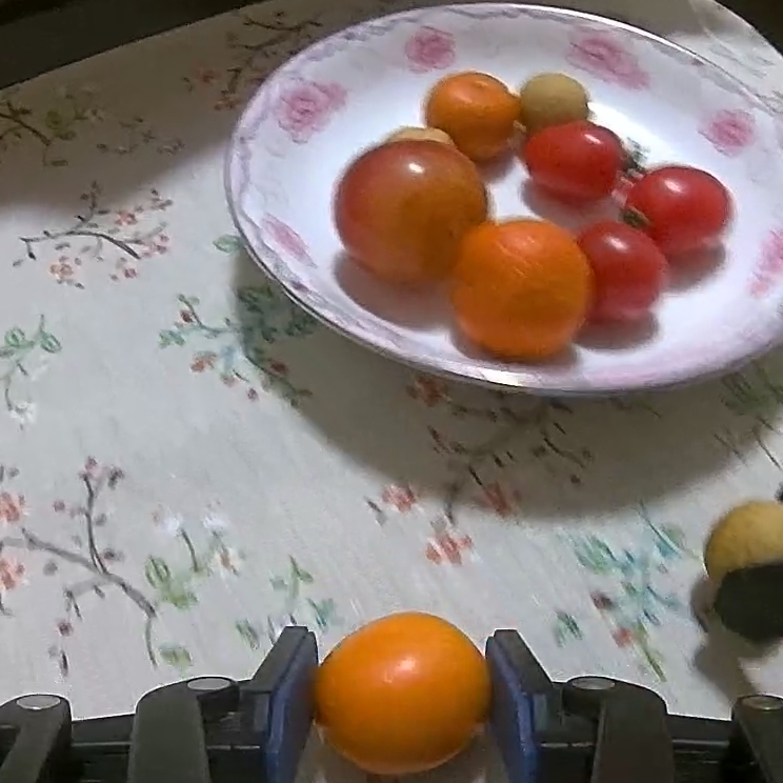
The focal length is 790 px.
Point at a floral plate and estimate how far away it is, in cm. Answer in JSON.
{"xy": [353, 86], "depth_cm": 24.8}
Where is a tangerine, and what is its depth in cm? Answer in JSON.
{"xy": [469, 105], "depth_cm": 22.8}
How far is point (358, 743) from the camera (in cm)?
13.9
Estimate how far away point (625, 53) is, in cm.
25.2
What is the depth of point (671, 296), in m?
0.21
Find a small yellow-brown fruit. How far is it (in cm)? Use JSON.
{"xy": [551, 96], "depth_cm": 23.2}
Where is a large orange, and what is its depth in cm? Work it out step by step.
Pixel: (405, 685)
Edges: (325, 735), (480, 654)
Apparent span = √((480 − 325)² + (735 − 654)²) = 175 px
Actual span ≈ 3.3 cm
Depth = focal length × actual span / apparent span = 790 × 3.3 / 175 = 14.9 cm
